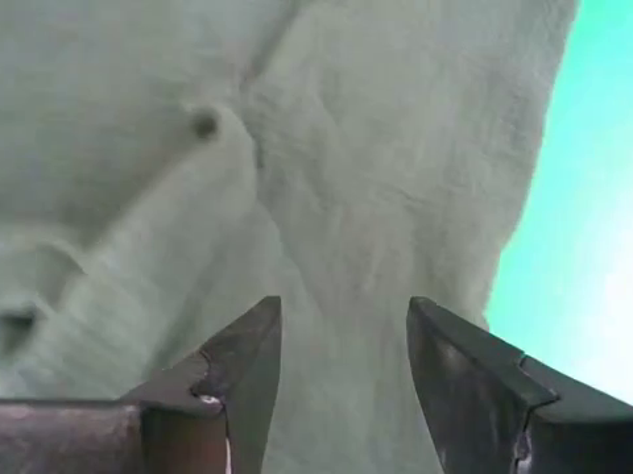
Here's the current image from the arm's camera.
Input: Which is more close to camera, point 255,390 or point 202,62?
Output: Looks like point 255,390.
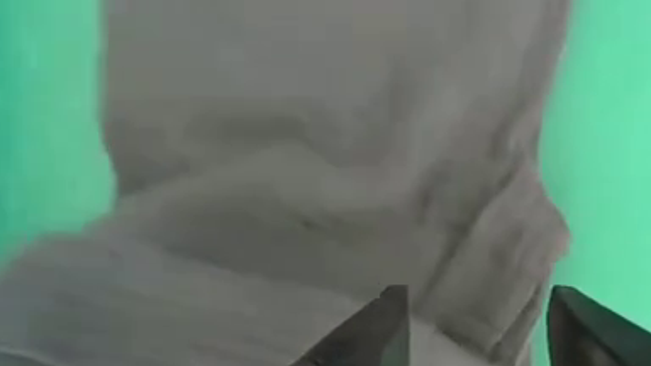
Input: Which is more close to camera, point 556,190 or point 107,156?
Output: Looks like point 556,190.
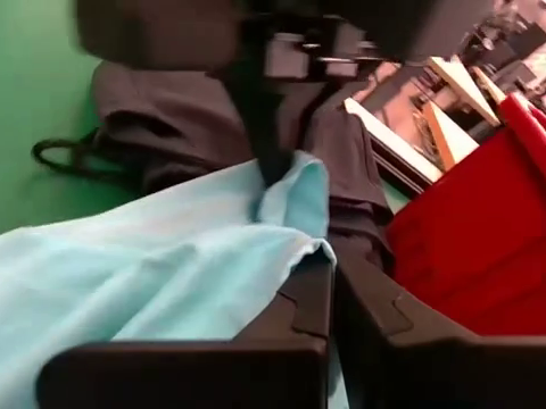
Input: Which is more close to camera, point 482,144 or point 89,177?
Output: Looks like point 89,177.
